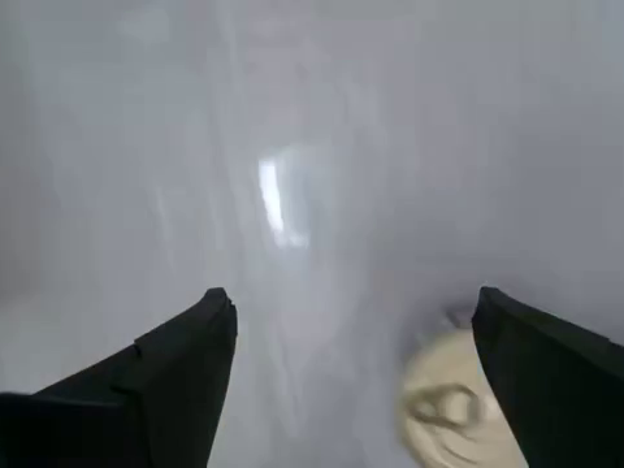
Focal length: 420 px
Looking through the camera, the spot at (401, 264) is about 10.1 inches away.
The depth of the spot at (34, 263) is 11.5 inches.
The distance between the lens and the spot at (203, 42) is 10.2 inches.
Relative to the camera, the spot at (78, 334) is deeper than the spot at (373, 195) by 1.6 inches.
The depth of the spot at (343, 316) is 10.4 inches.
